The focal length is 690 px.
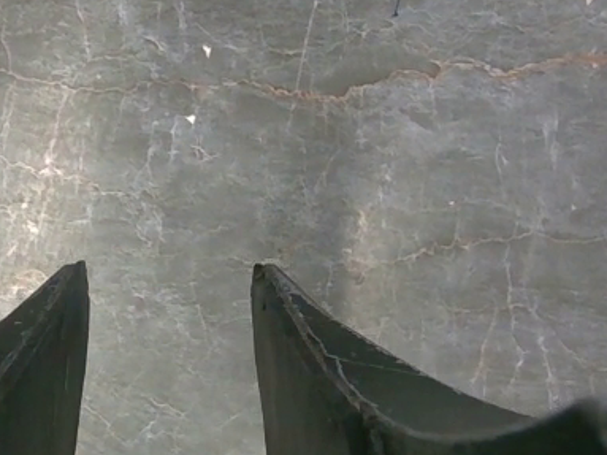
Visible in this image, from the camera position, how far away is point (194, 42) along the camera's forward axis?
233 mm

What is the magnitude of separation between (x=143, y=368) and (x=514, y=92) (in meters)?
0.157

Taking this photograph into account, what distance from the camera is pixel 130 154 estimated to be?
0.236m

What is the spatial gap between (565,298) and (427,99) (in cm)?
7.9

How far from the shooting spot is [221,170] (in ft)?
0.778

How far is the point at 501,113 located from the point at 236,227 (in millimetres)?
94

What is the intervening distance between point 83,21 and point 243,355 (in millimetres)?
132

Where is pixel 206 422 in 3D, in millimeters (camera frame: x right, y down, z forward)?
(-35, 70, 246)

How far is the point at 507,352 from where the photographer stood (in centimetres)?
24.5

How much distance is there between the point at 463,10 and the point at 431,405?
18.2 cm

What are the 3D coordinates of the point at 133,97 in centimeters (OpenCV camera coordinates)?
(-6.0, -4.6, 23.4)

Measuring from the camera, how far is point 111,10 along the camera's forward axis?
231 mm

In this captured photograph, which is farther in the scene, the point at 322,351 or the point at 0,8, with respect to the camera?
the point at 0,8

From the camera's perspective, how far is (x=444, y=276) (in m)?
0.242

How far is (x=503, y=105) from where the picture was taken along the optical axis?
237 millimetres

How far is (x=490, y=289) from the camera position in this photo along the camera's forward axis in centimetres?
24.3

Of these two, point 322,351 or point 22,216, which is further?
point 22,216

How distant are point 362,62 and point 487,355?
0.349 feet

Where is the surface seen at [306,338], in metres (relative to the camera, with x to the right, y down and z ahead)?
(0.000, 0.016, 0.102)

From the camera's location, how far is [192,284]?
241mm
